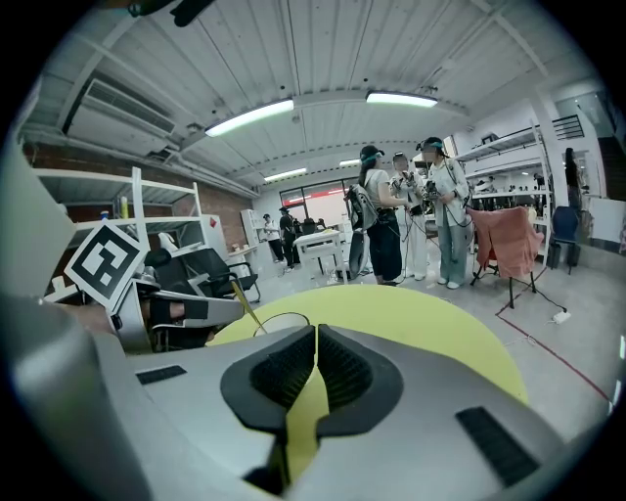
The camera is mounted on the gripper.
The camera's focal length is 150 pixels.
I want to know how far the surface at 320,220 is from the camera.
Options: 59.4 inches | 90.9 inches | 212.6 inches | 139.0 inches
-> 212.6 inches
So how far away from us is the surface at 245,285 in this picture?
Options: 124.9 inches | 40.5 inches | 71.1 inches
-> 71.1 inches
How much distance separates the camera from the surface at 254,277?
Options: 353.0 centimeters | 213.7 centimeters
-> 213.7 centimeters
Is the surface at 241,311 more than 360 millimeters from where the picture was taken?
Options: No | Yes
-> No
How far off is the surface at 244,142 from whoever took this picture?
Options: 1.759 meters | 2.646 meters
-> 2.646 meters
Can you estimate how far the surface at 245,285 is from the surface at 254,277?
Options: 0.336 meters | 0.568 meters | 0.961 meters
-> 0.336 meters
